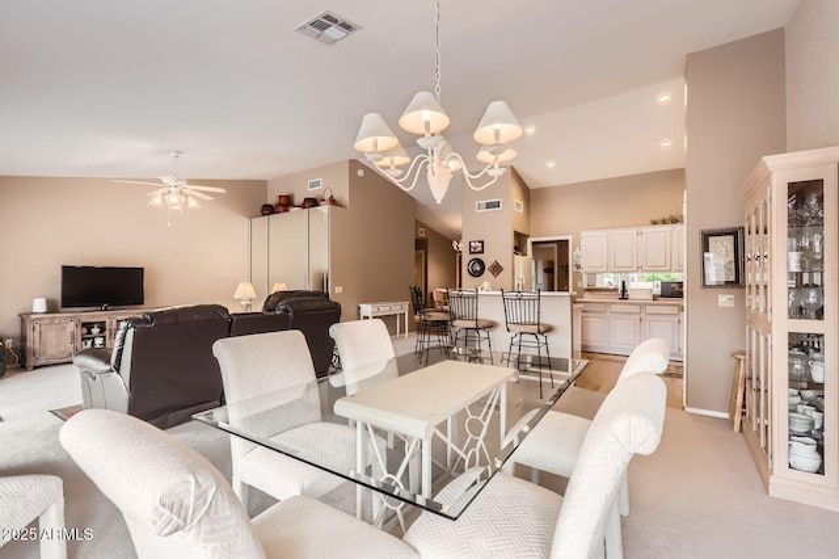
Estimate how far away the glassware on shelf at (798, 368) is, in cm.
231.8
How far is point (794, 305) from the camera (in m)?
2.307
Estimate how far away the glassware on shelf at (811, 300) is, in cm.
227.1
